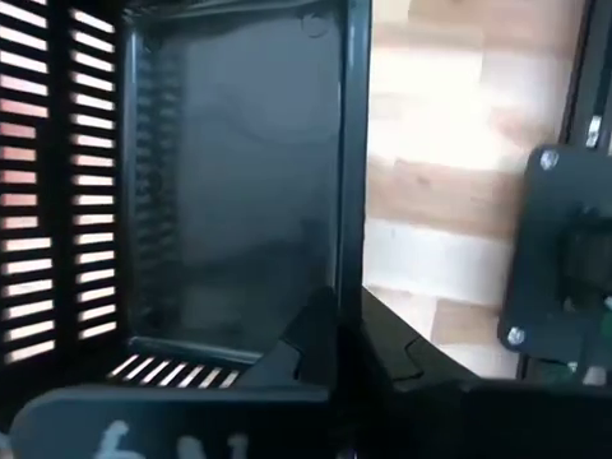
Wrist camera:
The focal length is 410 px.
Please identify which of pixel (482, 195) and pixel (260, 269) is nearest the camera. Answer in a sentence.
In the depth comparison of pixel (482, 195) and pixel (260, 269), the closer one is pixel (260, 269).
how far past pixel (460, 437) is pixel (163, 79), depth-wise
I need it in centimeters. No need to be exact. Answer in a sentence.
In this image, pixel (163, 79) is behind pixel (460, 437) by roughly 14 cm.
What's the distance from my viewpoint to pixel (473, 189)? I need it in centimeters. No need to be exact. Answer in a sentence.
The camera is separated from pixel (473, 189) by 28 cm.
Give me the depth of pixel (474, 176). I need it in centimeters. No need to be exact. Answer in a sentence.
Seen from the camera, pixel (474, 176) lies at a depth of 28 cm.
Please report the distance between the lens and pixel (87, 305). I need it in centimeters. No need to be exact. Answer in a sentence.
From the viewpoint of this photo, pixel (87, 305) is 17 cm away.
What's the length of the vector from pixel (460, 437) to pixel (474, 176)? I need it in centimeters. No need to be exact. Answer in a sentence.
In the real scene, pixel (460, 437) and pixel (474, 176) are separated by 27 cm, point to point.
